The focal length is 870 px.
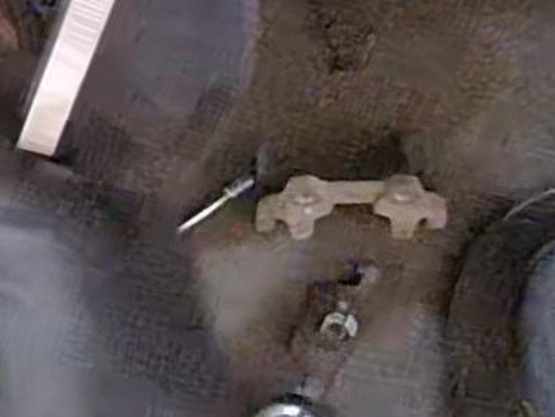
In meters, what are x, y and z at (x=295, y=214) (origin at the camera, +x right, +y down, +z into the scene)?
(0.014, 0.006, 0.685)

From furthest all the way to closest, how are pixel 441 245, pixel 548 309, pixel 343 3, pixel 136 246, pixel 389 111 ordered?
pixel 343 3, pixel 389 111, pixel 441 245, pixel 548 309, pixel 136 246

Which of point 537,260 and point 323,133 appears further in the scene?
point 323,133

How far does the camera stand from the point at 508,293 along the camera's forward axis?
665 mm

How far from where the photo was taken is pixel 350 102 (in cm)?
82.1

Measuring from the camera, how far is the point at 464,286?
67.9 centimetres

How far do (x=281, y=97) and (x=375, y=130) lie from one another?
110 millimetres

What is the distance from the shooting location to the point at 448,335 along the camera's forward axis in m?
0.667

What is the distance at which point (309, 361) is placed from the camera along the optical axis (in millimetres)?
667

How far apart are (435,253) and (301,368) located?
0.141 m

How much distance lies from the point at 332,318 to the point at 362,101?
0.237m

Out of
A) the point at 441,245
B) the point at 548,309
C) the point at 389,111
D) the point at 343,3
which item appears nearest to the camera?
the point at 548,309

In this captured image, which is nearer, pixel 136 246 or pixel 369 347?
pixel 136 246

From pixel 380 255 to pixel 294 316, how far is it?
89 millimetres

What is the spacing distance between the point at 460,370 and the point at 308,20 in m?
0.393

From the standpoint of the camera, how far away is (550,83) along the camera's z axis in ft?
2.626

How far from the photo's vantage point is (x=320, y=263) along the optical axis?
711mm

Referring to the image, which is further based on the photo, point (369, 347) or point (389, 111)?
point (389, 111)

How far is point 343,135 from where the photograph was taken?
2.660ft

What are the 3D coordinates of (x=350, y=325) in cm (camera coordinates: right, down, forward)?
(5.5, 8.8, 65.1)

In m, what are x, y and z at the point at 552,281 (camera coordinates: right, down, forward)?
(0.206, 0.055, 0.644)

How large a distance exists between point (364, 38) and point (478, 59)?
112mm

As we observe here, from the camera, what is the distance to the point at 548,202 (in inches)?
27.53
